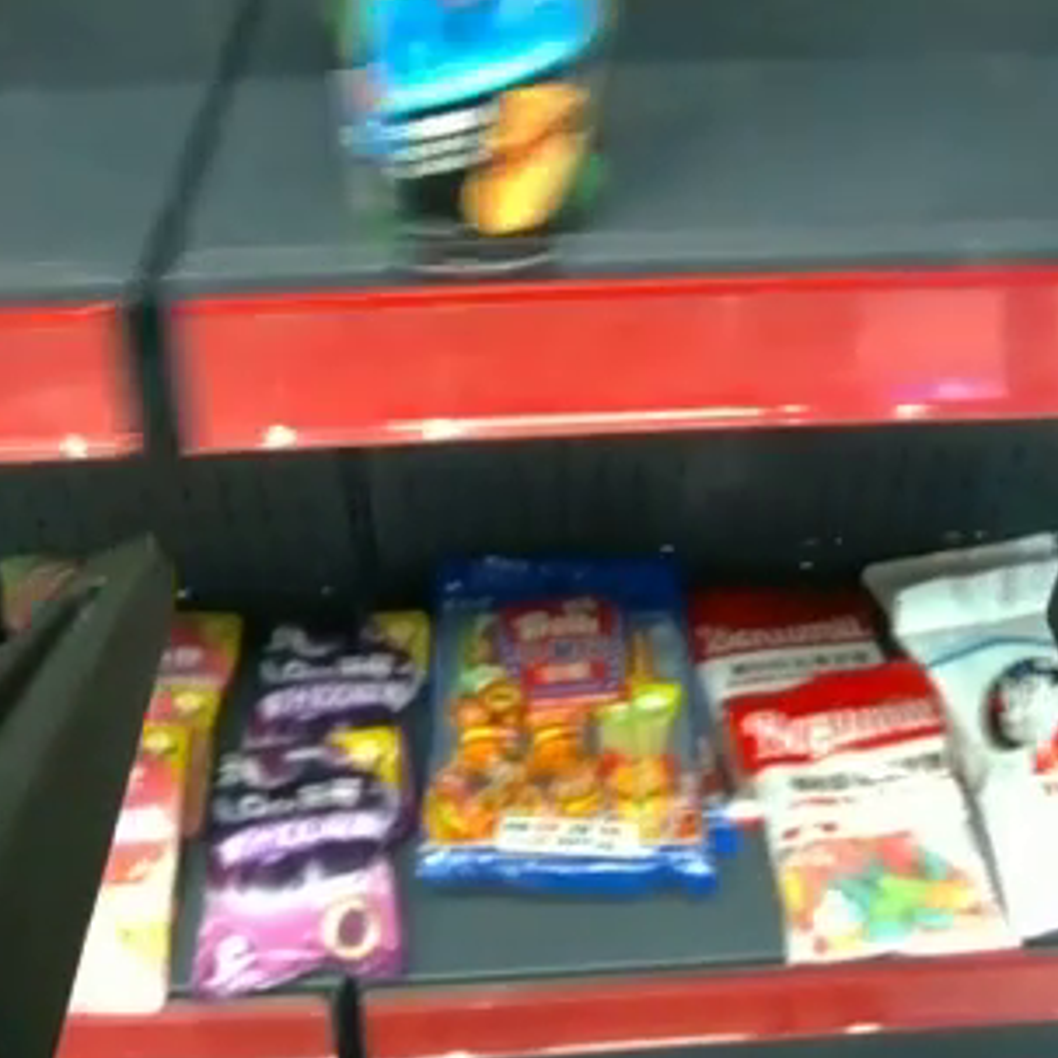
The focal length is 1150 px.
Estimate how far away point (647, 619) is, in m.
0.730
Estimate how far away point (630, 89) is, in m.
0.390
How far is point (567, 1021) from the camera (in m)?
0.607
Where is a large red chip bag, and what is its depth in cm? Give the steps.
Location: (839, 738)
Opposite edges: (833, 676), (902, 954)
Span in the image = √((902 - 833)² + (954 - 676)²) = 286 px
Physical span ≈ 16.2 cm
Distance from the camera = focal length × physical span / span in the image = 1150 × 16.2 / 286 = 65.1 cm
